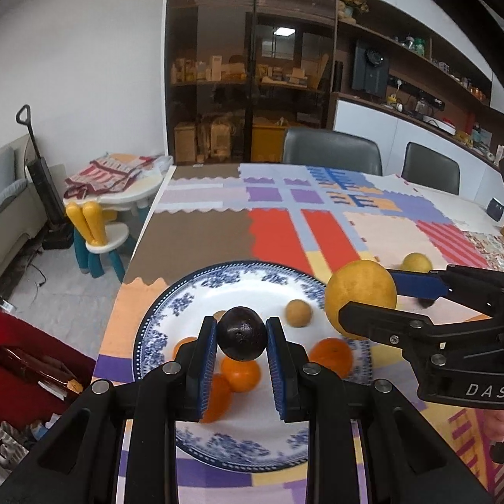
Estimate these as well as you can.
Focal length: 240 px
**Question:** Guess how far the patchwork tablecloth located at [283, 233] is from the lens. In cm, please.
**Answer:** 34.8 cm

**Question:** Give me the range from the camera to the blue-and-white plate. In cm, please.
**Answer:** 20.7 cm

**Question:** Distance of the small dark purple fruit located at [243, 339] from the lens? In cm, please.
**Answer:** 10.5 cm

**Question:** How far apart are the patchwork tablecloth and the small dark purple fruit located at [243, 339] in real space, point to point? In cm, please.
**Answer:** 26.3 cm

